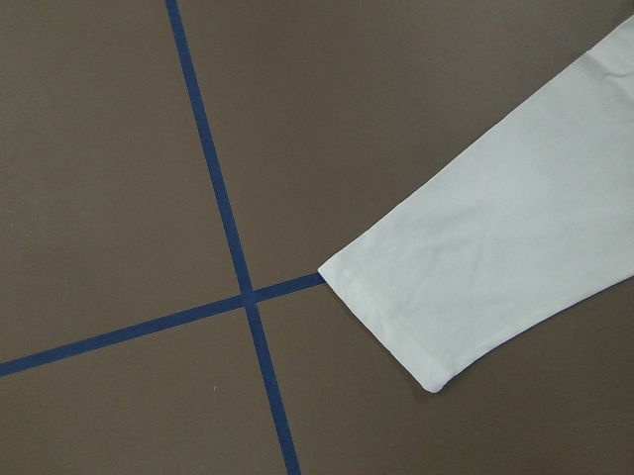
[request] Locate the sleeve cuff and estimate the distance from the camera (centimetres).
[reply] (396, 317), 36 centimetres
[request] what is distance between the point at (528, 266) and the point at (488, 58)
Report lengths in centimetres. A rough figure will do. Tell me briefly.
[reply] roughly 18 centimetres
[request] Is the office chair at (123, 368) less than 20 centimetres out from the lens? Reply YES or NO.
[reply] I can't tell, because I don't see any office chair.
